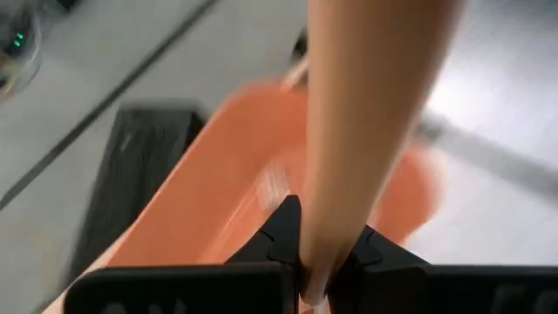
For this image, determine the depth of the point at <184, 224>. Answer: 28.4 cm
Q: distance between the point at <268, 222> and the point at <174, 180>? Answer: 19.9 cm
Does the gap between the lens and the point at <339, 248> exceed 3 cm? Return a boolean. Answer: true
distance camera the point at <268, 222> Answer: 8.1 cm
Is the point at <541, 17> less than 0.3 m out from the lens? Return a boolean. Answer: false
